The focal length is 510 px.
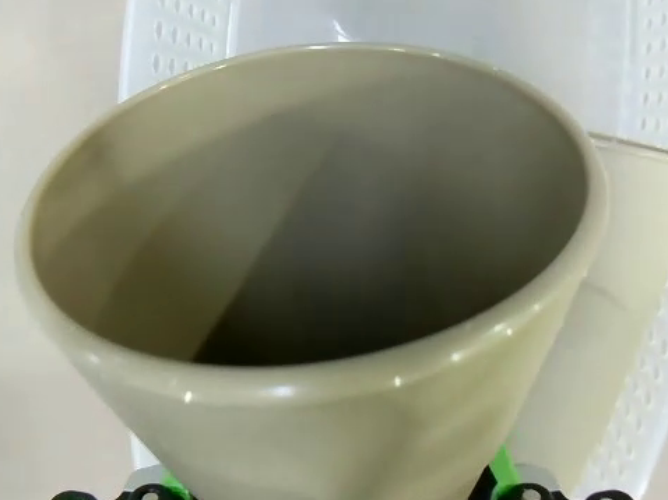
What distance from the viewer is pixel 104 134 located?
0.093 m

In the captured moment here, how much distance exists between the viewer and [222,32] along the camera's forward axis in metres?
0.255

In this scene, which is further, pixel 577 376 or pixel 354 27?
pixel 354 27

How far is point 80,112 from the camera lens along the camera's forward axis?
0.266 m

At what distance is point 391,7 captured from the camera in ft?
0.808

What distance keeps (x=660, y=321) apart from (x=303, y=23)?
8.75 inches

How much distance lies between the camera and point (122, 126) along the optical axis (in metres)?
0.096

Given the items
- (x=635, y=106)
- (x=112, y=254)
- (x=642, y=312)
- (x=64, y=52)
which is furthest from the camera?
(x=64, y=52)

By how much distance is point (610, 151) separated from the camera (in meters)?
0.124

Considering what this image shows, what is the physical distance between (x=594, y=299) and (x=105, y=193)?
132 millimetres

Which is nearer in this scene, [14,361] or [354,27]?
[354,27]

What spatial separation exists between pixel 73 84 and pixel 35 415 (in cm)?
20.7

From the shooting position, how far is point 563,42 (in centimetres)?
23.7

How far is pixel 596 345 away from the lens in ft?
0.458

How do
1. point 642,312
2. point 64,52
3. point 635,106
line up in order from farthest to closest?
point 64,52 > point 635,106 > point 642,312

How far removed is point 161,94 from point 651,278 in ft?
0.475

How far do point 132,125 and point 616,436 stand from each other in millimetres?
212

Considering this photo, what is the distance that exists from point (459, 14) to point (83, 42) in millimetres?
219

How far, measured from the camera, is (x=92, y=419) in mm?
267

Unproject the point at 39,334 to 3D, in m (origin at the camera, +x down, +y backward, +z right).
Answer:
(0.049, -0.270, -0.180)

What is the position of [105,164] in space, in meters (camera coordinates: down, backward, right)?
(-0.018, -0.094, -0.046)

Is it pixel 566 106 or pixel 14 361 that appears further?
pixel 14 361

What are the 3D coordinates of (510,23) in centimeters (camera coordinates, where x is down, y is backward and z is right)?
(-12.2, -24.0, 9.3)
